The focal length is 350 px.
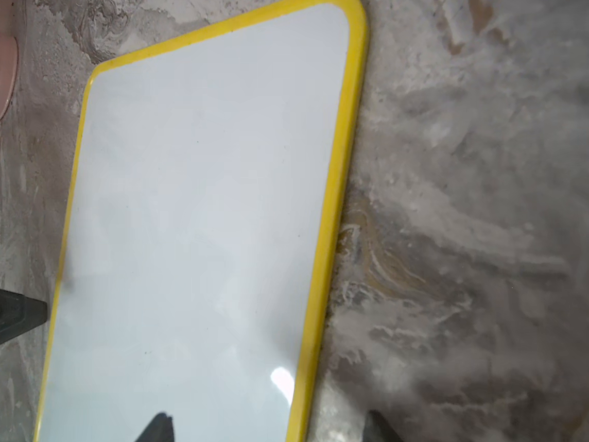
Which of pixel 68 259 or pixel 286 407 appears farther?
pixel 68 259

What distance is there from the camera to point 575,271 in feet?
0.289

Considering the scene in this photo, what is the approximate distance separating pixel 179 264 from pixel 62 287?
13.5 cm

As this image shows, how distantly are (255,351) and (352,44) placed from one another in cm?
11.4

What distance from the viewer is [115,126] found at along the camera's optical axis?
22.0 centimetres

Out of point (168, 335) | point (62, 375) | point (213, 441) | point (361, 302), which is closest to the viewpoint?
point (361, 302)

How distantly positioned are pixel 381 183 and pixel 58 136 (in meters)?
0.282

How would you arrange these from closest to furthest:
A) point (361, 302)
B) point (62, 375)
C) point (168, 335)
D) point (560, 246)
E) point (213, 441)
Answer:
point (560, 246) → point (361, 302) → point (213, 441) → point (168, 335) → point (62, 375)

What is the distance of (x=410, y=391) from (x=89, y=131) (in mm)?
252

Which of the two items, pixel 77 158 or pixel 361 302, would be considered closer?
pixel 361 302

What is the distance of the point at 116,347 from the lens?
19.2cm

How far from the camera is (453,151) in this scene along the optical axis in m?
0.107

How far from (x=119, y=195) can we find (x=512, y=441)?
214 millimetres

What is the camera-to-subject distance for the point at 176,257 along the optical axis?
0.171 meters

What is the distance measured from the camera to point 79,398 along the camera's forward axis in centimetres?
21.0

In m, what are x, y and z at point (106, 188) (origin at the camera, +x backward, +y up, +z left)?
(-0.217, 0.019, 0.123)

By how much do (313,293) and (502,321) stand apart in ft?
0.186

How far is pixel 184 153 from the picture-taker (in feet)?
0.579

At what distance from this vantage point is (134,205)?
0.198 meters

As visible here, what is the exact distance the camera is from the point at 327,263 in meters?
0.123

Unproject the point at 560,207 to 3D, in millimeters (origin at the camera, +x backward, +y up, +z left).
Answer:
(-91, 3, -66)

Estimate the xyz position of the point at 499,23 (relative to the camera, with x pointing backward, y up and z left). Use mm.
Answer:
(-104, 52, -57)

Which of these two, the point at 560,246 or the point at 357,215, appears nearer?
the point at 560,246
